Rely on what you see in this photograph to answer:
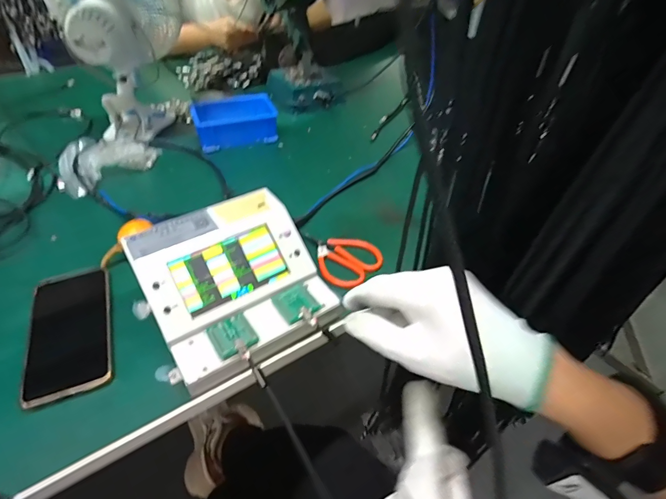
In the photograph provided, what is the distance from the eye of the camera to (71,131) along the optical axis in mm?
733

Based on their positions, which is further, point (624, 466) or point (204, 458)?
point (204, 458)

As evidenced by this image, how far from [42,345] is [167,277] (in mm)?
150

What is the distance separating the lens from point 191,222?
1.378 feet

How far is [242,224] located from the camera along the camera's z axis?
425 mm

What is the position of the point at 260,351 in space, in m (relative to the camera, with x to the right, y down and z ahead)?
(-0.068, 0.096, 0.363)

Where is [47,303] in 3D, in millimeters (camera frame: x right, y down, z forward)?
(-314, 59, 424)

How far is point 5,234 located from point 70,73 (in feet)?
1.867

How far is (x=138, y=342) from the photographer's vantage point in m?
0.405

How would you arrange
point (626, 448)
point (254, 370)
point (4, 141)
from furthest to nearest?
point (4, 141) > point (254, 370) > point (626, 448)

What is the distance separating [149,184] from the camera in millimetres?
659

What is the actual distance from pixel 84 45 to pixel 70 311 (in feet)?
1.351

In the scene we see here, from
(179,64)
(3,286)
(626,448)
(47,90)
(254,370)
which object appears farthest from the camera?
(179,64)

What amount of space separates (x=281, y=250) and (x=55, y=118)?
2.084 feet

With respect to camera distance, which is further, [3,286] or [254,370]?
[3,286]

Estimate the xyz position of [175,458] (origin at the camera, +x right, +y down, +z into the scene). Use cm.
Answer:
(-35.0, 46.4, 85.6)

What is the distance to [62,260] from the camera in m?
0.501

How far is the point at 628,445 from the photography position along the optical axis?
266 millimetres

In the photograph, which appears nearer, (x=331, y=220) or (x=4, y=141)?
(x=331, y=220)

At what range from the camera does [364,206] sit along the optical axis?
0.533 meters

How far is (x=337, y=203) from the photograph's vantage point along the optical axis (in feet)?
1.775

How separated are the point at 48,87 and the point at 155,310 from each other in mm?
771

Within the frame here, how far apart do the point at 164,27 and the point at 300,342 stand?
59.3 centimetres
